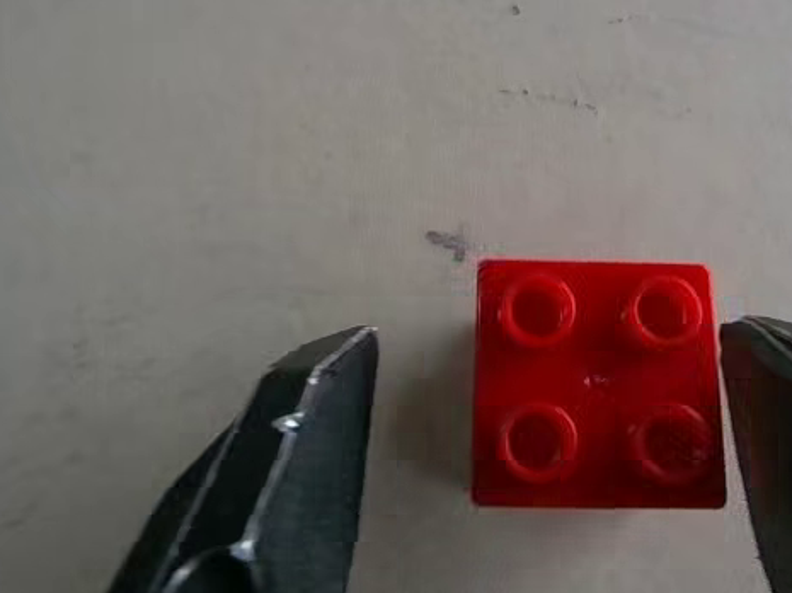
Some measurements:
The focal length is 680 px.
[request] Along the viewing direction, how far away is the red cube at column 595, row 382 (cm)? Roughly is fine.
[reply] about 10 cm
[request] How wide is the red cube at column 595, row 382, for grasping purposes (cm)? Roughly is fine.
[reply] about 3 cm
